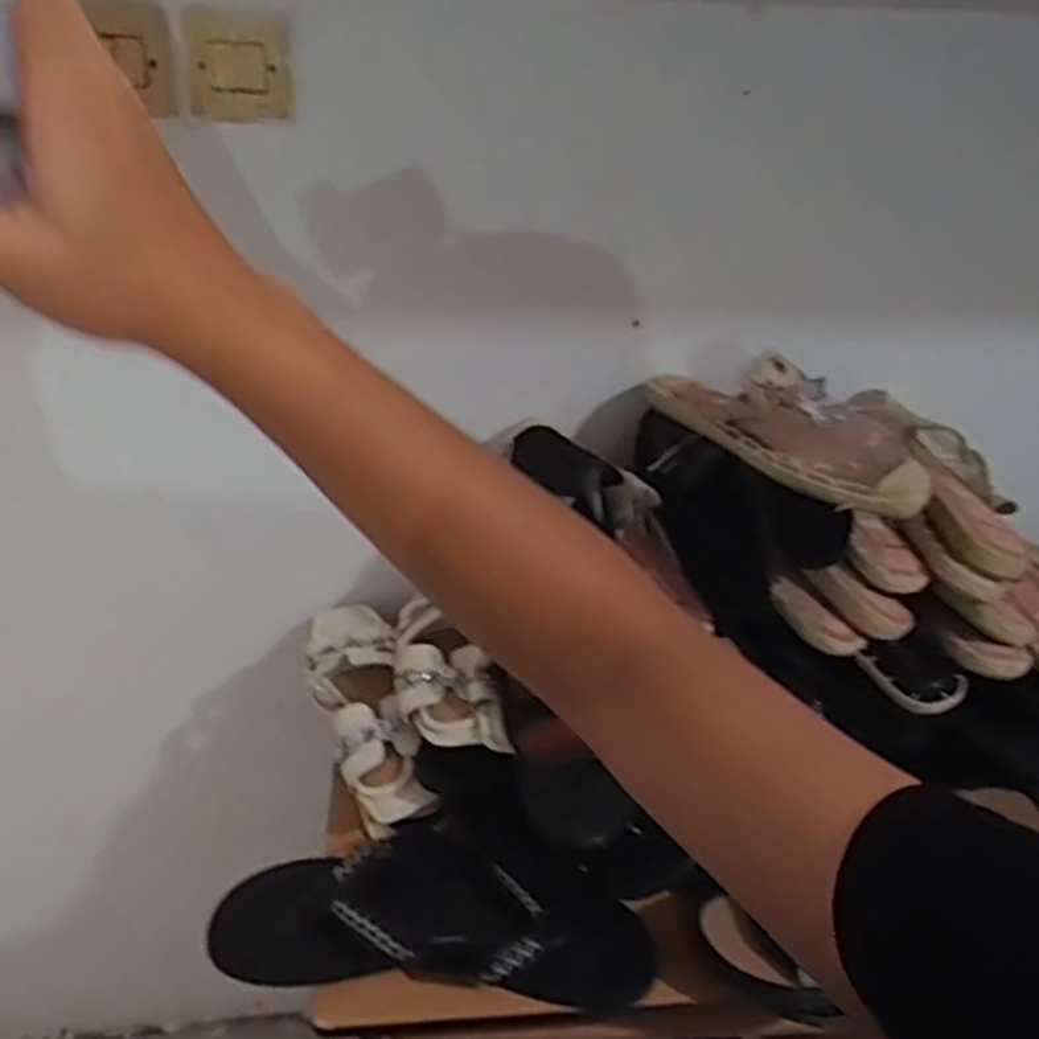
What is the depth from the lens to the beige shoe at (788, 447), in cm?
77.2
